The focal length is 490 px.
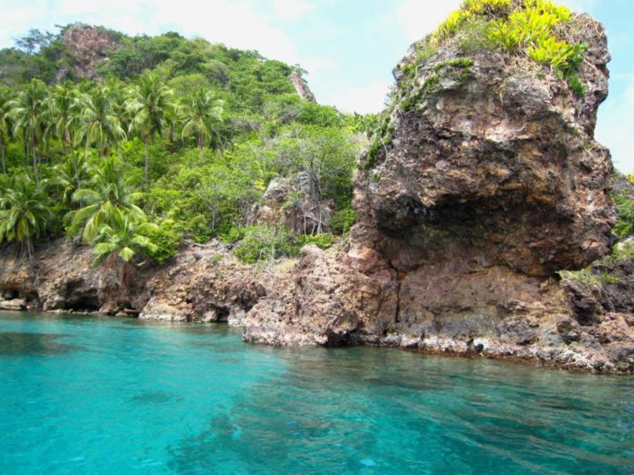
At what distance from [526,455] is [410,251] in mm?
11865

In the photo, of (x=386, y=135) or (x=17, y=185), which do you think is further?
(x=17, y=185)

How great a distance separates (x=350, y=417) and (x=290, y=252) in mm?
18293

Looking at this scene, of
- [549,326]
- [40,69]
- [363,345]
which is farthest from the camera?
[40,69]

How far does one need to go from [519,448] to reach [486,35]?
12436 mm

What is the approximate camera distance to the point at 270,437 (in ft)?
25.3

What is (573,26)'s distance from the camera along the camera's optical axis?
52.7ft

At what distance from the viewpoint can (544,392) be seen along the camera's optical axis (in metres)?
10.9

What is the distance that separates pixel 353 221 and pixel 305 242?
2821 millimetres

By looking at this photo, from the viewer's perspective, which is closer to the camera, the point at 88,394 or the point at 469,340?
the point at 88,394

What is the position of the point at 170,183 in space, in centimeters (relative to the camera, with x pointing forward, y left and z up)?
(3803, 1139, 423)

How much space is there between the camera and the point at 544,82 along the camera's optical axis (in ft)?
47.8

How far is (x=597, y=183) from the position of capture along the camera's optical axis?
15354mm

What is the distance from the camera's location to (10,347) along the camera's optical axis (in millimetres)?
15755

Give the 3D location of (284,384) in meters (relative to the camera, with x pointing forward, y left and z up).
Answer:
(11.19, 0.74, -3.36)

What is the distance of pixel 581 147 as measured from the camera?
1506 cm

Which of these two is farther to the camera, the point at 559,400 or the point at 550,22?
the point at 550,22

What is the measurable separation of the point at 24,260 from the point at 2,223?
10.2ft

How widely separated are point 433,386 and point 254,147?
25540 millimetres

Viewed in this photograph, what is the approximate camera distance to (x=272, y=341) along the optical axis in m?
17.5

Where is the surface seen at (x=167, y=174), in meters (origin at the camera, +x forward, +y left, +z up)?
(40.49, 12.41, 5.21)

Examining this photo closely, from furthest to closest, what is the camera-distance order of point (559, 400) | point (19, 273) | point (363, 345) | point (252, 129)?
point (252, 129), point (19, 273), point (363, 345), point (559, 400)

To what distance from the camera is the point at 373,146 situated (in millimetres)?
18386
